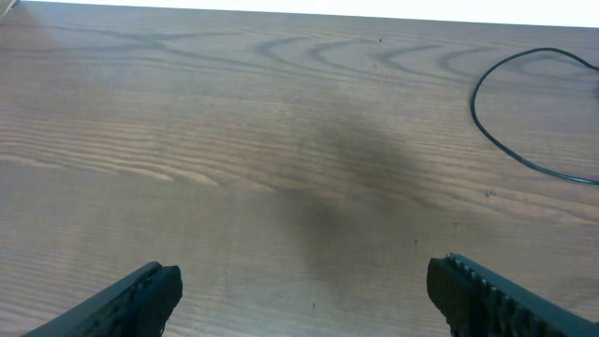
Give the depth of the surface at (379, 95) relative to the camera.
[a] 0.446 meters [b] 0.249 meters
a
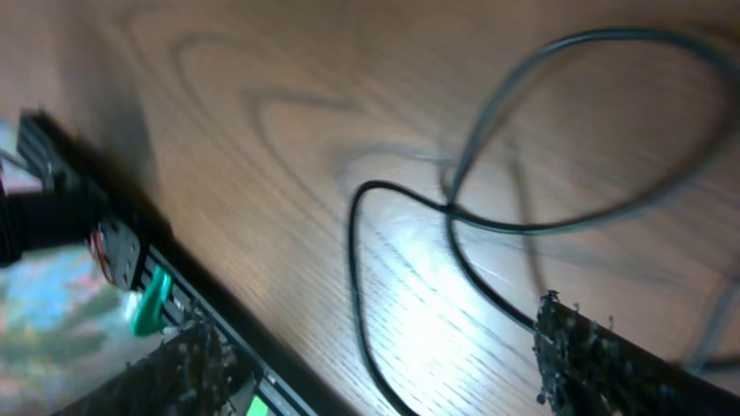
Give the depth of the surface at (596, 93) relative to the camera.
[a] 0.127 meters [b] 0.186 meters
b
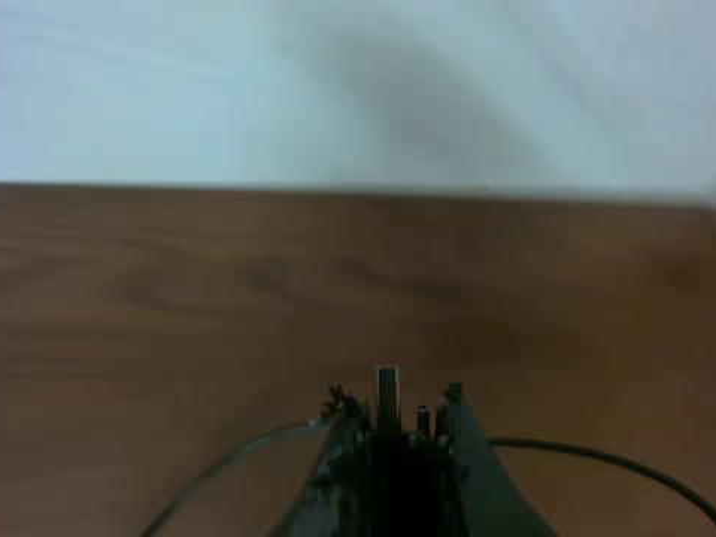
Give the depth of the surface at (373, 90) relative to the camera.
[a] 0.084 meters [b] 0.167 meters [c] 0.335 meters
c
